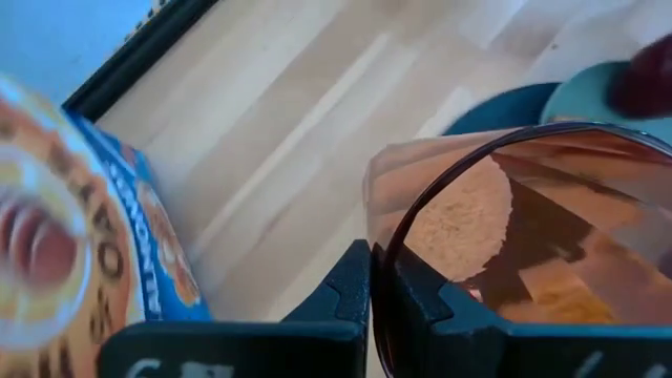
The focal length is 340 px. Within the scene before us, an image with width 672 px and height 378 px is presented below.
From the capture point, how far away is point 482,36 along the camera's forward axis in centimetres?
35.5

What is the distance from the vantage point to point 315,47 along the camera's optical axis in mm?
340

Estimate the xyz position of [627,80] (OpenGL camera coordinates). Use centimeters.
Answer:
(28.6, 11.1, -33.4)

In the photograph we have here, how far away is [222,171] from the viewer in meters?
0.318

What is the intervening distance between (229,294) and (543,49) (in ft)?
1.320

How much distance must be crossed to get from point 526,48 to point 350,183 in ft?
0.782

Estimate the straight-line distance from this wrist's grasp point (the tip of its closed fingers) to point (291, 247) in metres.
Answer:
0.214

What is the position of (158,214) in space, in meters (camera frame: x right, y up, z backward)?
(-0.142, -0.017, -0.265)

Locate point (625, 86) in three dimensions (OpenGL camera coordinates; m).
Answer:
(0.285, 0.105, -0.335)

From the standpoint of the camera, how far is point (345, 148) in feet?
1.079

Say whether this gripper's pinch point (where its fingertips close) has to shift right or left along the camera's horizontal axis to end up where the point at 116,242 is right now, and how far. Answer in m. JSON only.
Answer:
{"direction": "left", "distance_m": 0.136}

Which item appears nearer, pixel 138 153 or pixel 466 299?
pixel 466 299

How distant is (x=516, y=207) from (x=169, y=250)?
23.6 centimetres

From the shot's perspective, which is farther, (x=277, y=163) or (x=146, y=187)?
(x=277, y=163)

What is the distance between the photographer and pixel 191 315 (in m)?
0.248

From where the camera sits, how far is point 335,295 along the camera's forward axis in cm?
6.8

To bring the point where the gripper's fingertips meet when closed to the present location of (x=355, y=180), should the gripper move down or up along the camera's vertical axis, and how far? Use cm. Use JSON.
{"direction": "up", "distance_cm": 3.1}

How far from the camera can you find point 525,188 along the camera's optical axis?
0.130 m

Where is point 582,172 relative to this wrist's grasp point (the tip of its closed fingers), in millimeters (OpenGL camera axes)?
(78, 26, -13)

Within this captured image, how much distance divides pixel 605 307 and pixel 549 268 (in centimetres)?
2.1

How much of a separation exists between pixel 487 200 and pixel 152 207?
0.238m

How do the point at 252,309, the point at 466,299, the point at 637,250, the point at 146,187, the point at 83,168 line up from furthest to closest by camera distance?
the point at 252,309 > the point at 146,187 > the point at 83,168 > the point at 637,250 > the point at 466,299

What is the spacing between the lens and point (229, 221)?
0.313 m

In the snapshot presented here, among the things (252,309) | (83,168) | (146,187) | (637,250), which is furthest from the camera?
(252,309)

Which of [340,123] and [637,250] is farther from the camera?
[340,123]

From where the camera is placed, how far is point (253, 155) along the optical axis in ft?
1.055

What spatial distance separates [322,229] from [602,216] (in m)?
0.226
